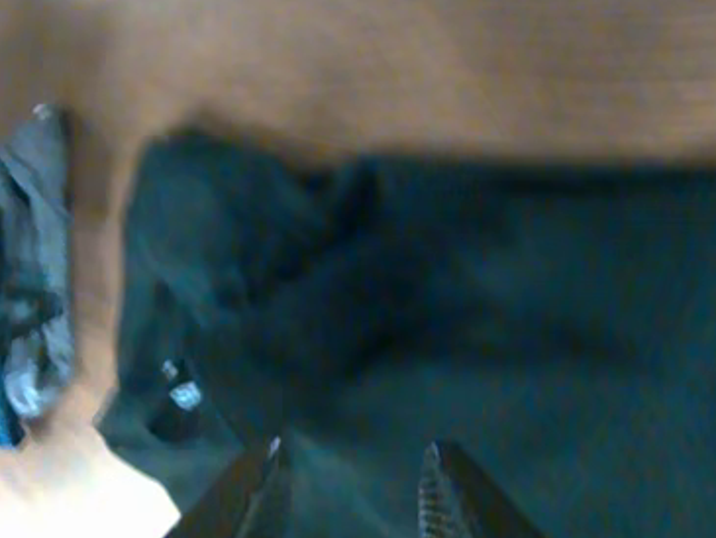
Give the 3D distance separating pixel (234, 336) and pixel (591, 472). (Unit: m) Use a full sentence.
Measured in 3D, the distance from pixel (234, 336) to pixel (591, 472) is 0.181 m.
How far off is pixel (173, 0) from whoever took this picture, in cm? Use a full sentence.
Pixel (173, 0) sits 43.8 cm from the camera.
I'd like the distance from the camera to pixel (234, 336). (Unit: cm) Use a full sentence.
The distance from the camera to pixel (234, 336) is 32.7 cm.
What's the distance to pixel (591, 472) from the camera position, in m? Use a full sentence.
Pixel (591, 472) is at a depth of 0.222 m.
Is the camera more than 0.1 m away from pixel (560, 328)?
Yes.
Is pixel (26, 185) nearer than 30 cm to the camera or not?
No.
